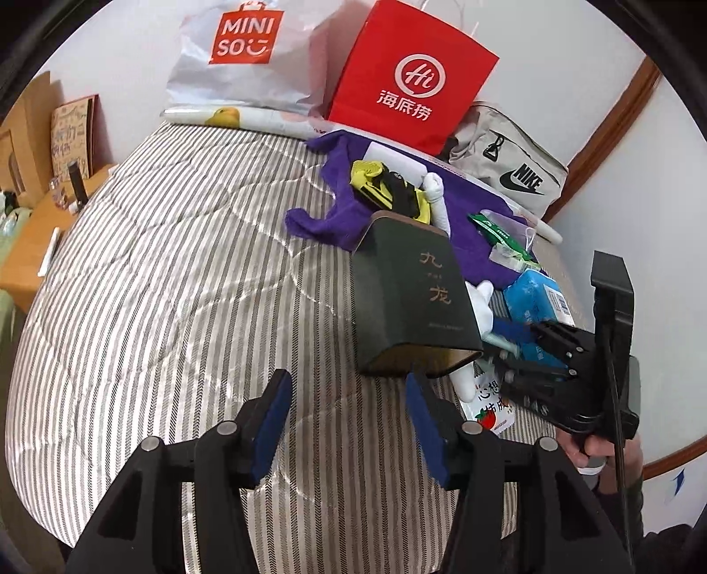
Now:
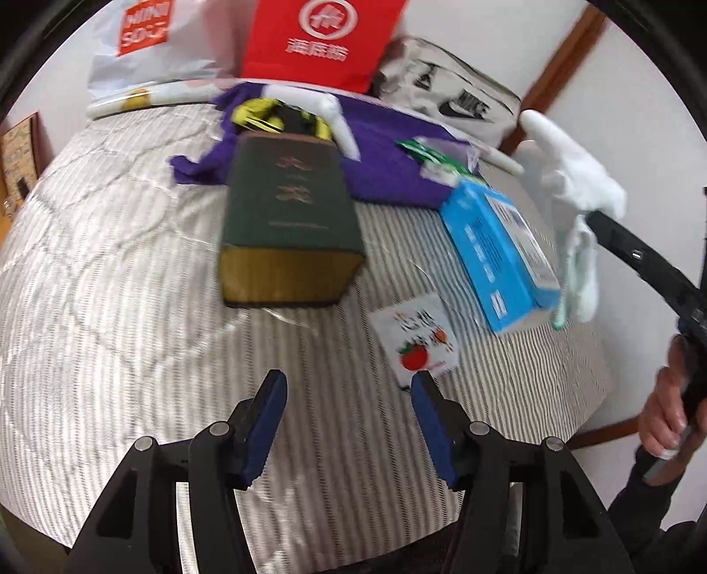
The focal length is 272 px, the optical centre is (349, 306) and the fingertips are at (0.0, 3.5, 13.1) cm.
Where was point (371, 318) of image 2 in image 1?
[461, 390]
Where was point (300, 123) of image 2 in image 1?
[407, 196]
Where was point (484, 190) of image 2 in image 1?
[543, 280]
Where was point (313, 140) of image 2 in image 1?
[434, 230]
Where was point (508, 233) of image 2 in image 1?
[558, 322]
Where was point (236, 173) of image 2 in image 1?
[385, 260]
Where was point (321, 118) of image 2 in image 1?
[422, 193]
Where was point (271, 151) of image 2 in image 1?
[409, 241]
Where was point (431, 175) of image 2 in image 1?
[500, 258]
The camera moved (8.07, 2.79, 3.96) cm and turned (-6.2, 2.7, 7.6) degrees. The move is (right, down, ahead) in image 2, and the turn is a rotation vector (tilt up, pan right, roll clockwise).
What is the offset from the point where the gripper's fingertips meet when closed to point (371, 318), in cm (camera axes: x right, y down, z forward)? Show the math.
Same point in image 1: (461, 390)
Lens distortion: too large to triangulate
Estimated depth ~ 19.7 cm
Right of the camera = (x - centre x) * depth / focal length = (371 - 349) * 19.7 / 272 = 1.6 cm
Down from the camera = (y - centre y) * depth / focal length = (318 - 306) * 19.7 / 272 = 0.9 cm
From the fingertips = (right, down, depth) - fingertips = (1.6, 0.9, 19.7) - (0.0, 3.5, 13.1) = (1.6, -2.6, 6.6) cm
Between the fingers? no
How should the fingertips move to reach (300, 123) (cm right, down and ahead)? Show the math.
Same point in image 1: (407, 196)
Lens distortion: too large to triangulate
Estimated depth ~ 22.9 cm
Right of the camera ~ -4.9 cm
Down from the camera ~ -18.7 cm
From the fingertips = (right, down, depth) - fingertips = (-4.9, -18.7, 22.9) - (0.0, 3.5, 13.1) = (-4.9, -22.2, 9.8) cm
Between the fingers? no
